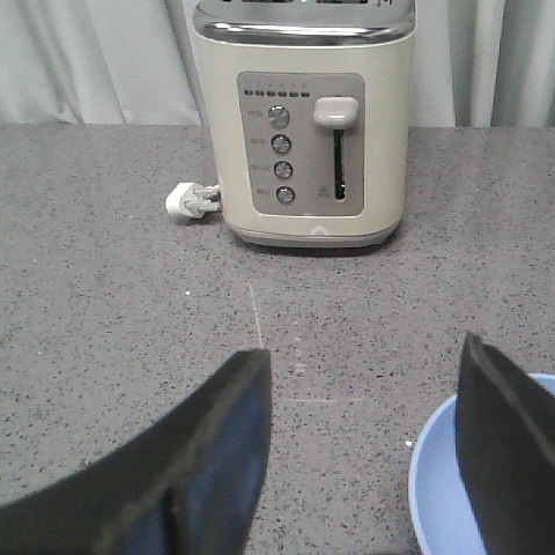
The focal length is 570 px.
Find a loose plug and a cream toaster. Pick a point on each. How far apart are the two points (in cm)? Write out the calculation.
Loose plug: at (189, 202), depth ≈ 49.0 cm
Cream toaster: at (310, 128), depth ≈ 38.9 cm
Offset in the image plane ≈ 12.1 cm
Depth offset = 49.0 - 38.9 = 10.1 cm
Total distance = √(offset in the image plane² + depth offset²) = √(12.1² + 10.1²) = 15.8 cm
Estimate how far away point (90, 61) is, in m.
0.636
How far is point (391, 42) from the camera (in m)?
0.357
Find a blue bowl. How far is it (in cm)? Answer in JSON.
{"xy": [437, 485], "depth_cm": 27.5}
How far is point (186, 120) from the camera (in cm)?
67.1
